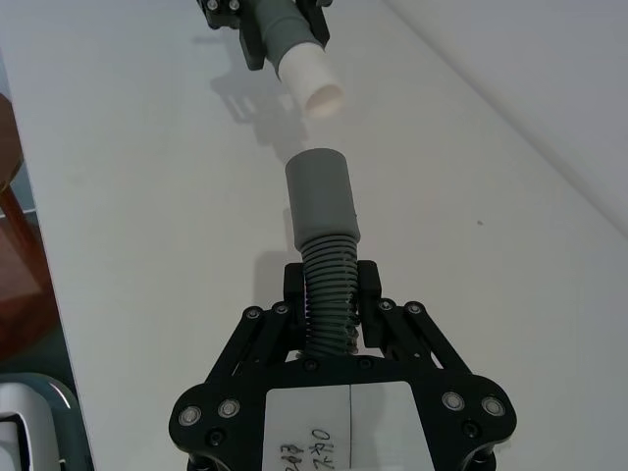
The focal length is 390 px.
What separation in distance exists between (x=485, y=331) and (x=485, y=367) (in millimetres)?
26

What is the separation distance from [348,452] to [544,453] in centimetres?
19.7

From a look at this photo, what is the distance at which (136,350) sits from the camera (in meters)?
0.215

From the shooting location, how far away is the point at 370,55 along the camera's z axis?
0.426 metres

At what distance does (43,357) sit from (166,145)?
760 mm

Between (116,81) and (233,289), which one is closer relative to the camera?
(233,289)

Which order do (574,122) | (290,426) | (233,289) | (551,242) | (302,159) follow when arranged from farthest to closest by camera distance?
1. (574,122)
2. (551,242)
3. (233,289)
4. (302,159)
5. (290,426)

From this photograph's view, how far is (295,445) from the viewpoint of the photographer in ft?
0.312

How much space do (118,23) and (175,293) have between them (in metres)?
0.298

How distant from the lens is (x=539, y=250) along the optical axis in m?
0.313

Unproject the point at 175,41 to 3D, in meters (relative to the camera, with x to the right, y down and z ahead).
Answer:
(-0.137, -0.189, 0.373)

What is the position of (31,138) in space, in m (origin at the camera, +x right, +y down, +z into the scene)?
(-0.209, -0.071, 0.281)

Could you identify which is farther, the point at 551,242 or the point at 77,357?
the point at 551,242

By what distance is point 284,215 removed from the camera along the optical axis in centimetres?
28.5

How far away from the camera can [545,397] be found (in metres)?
0.245

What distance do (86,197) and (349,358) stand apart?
23.0 centimetres

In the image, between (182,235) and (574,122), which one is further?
(574,122)

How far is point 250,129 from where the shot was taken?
1.074 ft

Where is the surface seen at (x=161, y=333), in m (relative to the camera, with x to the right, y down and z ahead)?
(-0.089, 0.057, 0.222)

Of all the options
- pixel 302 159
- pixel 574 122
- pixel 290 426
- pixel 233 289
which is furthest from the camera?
pixel 574 122

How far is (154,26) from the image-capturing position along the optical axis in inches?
14.94

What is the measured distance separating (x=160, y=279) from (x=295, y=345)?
0.125 meters

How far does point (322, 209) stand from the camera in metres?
0.168
